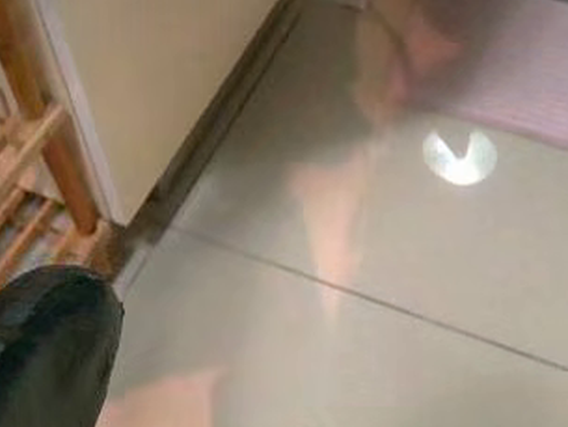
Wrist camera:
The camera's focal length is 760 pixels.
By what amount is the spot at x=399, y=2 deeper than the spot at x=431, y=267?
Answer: ~22.7 centimeters
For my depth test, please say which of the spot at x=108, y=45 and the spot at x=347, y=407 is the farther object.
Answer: the spot at x=347, y=407
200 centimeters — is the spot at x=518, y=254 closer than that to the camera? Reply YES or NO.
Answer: YES
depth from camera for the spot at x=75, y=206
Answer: ~74.1 centimeters
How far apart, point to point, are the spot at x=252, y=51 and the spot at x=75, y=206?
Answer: ~39.6 centimeters
